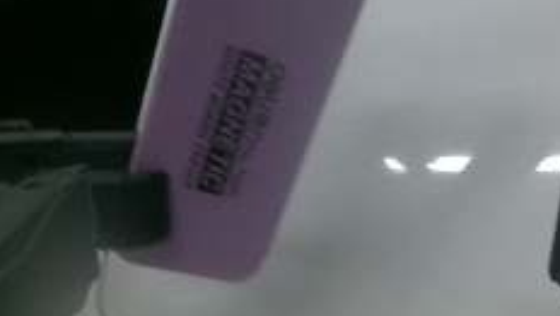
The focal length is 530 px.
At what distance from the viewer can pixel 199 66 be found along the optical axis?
149mm

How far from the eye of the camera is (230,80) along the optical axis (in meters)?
0.152

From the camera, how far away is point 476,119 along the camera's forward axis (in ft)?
0.663

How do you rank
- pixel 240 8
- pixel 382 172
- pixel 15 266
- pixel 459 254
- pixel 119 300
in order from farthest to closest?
pixel 119 300 > pixel 382 172 > pixel 459 254 > pixel 240 8 > pixel 15 266

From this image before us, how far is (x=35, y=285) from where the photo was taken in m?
0.073

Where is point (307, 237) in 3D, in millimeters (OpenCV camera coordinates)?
(13, 37, 244)

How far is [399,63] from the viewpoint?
0.766 ft

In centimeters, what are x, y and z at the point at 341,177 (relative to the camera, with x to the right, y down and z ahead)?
(2.8, 0.9, 24.0)

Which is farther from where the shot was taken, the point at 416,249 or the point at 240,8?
the point at 416,249

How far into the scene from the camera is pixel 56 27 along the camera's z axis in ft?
3.955

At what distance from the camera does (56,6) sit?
119.6cm

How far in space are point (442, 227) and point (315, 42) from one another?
94 millimetres

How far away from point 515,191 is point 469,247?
0.084 feet

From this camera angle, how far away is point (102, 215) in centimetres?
15.6

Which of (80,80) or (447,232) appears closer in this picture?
(447,232)

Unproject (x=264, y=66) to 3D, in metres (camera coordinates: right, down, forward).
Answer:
(-0.005, -0.026, 0.151)

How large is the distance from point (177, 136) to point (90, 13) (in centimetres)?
120.7

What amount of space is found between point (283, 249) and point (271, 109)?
0.113m

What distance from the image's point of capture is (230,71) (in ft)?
0.495

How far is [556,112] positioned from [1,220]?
0.176 metres

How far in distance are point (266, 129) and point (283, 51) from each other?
0.92 inches

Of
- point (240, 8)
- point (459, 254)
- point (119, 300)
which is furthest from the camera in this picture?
point (119, 300)

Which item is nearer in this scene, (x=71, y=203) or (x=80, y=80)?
(x=71, y=203)
